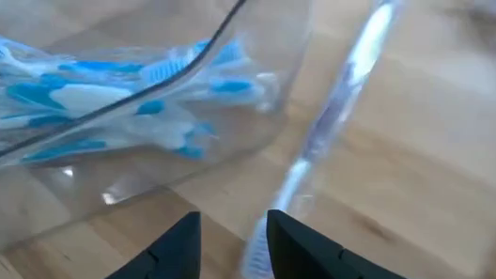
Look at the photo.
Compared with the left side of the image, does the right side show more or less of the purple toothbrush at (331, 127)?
more
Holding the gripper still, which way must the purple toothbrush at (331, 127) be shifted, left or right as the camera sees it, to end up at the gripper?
left
